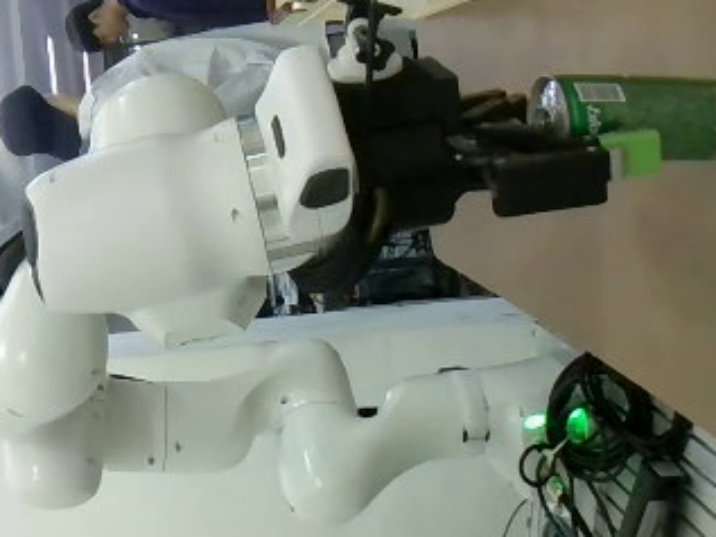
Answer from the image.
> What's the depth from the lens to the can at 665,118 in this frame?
45.5cm
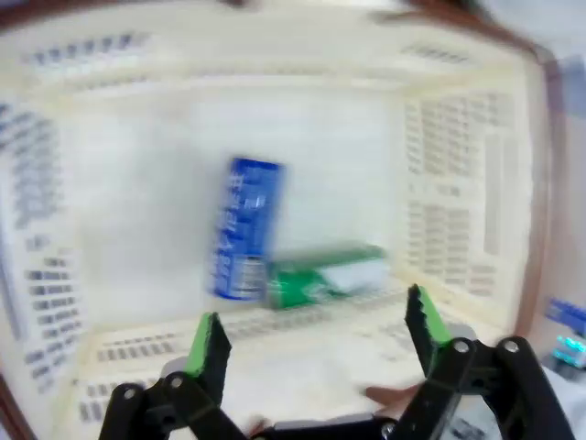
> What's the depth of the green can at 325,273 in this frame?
32.6cm
